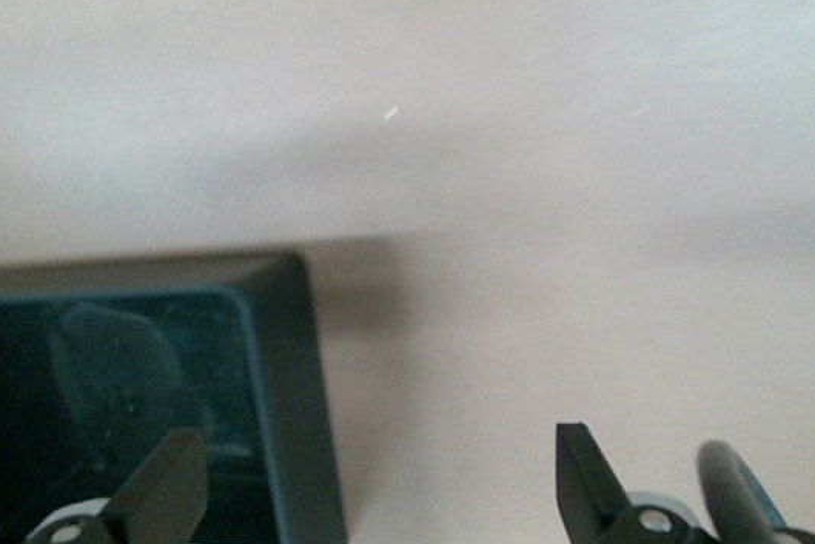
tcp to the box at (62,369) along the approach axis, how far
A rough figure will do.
25cm

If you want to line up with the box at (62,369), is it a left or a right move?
Left

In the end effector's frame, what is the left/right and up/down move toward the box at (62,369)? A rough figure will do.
24cm left, 8cm down

